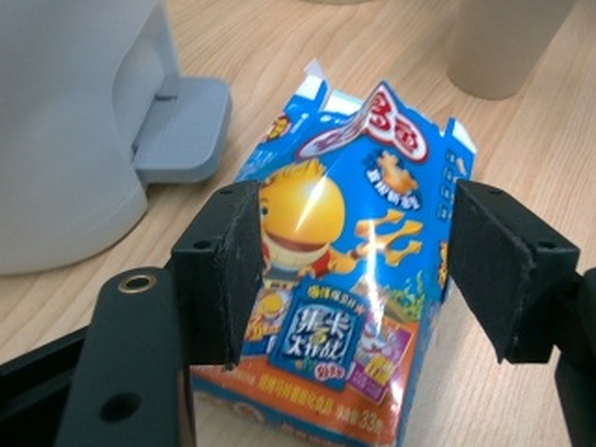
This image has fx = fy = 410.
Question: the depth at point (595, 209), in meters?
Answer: Somewhere near 0.21 meters.

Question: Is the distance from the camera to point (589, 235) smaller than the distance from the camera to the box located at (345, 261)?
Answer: No.

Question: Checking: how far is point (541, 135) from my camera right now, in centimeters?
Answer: The depth is 24 centimeters.

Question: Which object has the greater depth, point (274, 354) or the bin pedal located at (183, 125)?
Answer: The bin pedal located at (183, 125), it's more distant.

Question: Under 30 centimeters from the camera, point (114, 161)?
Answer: Yes.

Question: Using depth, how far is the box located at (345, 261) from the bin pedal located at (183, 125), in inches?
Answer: Close to 5 inches.

